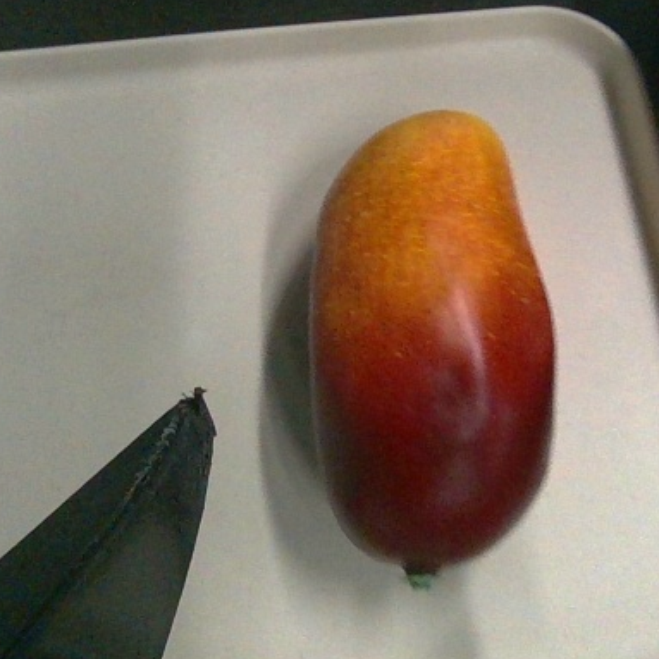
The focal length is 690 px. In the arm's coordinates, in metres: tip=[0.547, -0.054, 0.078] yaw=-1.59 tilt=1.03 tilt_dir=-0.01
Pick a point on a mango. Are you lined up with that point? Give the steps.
Mango: pixel (431, 341)
Where the gripper would land if lowered vertically: (478, 482)
Gap right in the image ≈ -0.008 m
Gap up in the image ≈ 0.026 m
Image right, in the arm's axes = (cos(yaw), sin(yaw)) = (cos(-1.59), sin(-1.59)) = (-0.019, -1.000)
Image up, in the arm's axes = (-sin(yaw), cos(yaw)) = (1.000, -0.019)
Move = gap right * image right + gap up * image up = -0.008 * (-0.019, -1.000) + 0.026 * (1.000, -0.019) = (0.026, 0.008) m
New position = tip + move = (0.547, -0.054) + (0.026, 0.008) = (0.573, -0.046) m
Distance to move = sqrt(0.026^2 + 0.008^2) = 0.027 m
Lined up (within 0.02 m)? 0.027 >= 0.02, so no
